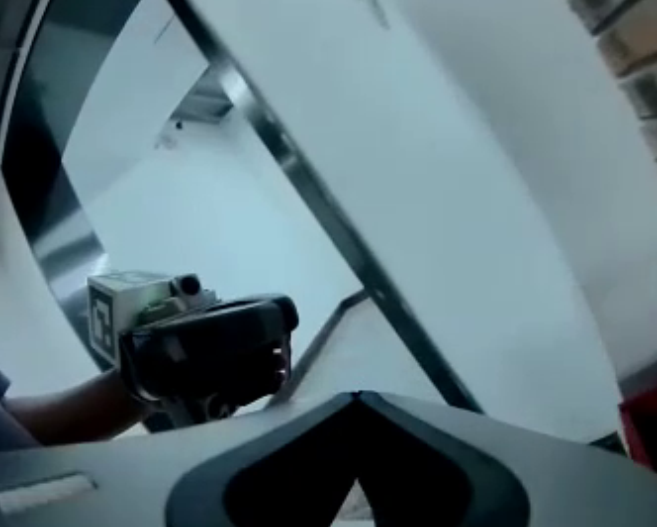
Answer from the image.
Of the pair the point at 159,341 and the point at 452,430, the one farther out is the point at 159,341.
The point at 432,440 is at a depth of 0.072 metres.
Given the point at 319,272 and the point at 519,34, the farther one from the lens is the point at 319,272.
The range from the camera to the point at 92,316 is 0.230 metres.
